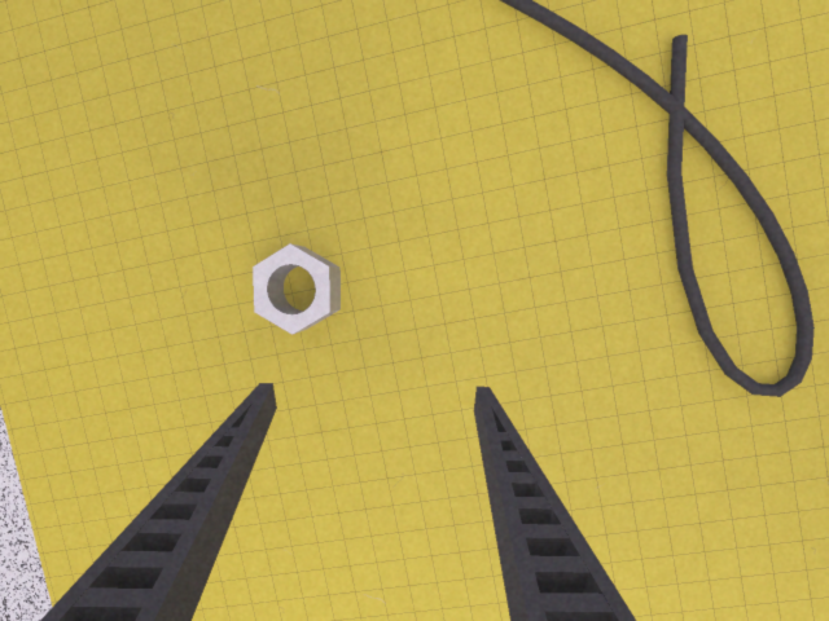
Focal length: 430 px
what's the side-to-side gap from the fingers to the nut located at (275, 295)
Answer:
About 5.9 centimetres to the left.
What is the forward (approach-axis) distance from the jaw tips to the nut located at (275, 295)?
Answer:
The nut located at (275, 295): 9.3 centimetres.
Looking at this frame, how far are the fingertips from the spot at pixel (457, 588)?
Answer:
The spot at pixel (457, 588) is 16.5 centimetres away.
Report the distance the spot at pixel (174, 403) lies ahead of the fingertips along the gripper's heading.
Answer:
8.6 centimetres forward.
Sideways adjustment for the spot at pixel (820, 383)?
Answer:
21.0 centimetres to the right, more or less.
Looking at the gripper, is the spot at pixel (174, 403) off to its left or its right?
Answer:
Should be left.
